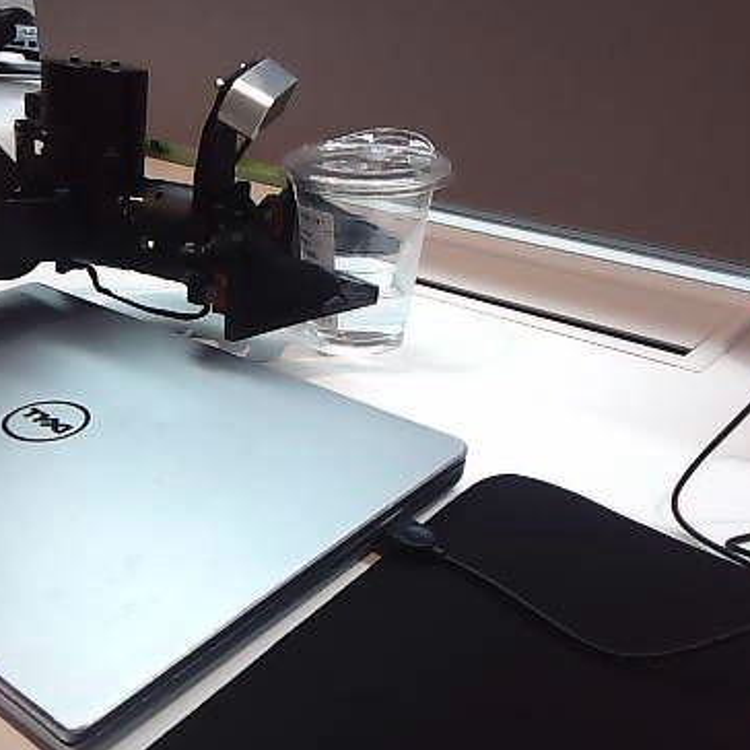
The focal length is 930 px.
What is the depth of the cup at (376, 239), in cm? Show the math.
Physical size ≈ 12.9 cm
Opposite edges: (363, 130), (390, 349)
Size in the image = √((390 - 363)² + (349 - 130)²) = 221 px
Depth = focal length × physical size / size in the image = 930 × 12.9 / 221 = 54.3 cm
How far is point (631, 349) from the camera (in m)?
0.560
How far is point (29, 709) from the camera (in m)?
0.282
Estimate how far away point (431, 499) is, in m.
0.400
